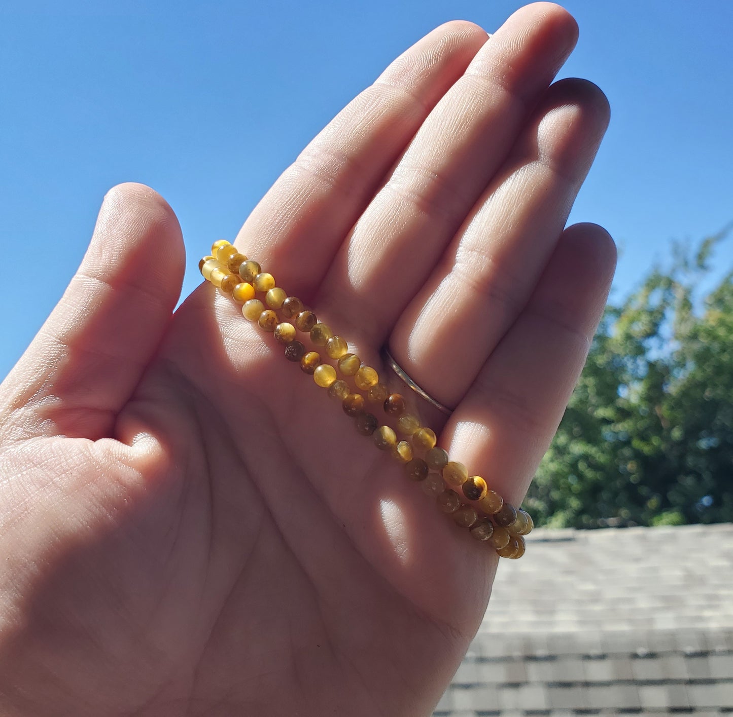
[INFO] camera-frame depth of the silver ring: 21 cm
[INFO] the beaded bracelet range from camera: 21 cm
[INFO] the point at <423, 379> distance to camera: 21 cm
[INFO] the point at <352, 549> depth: 20 cm
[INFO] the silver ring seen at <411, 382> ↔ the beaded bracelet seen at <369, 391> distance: 1 cm
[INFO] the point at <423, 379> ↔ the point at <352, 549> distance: 4 cm
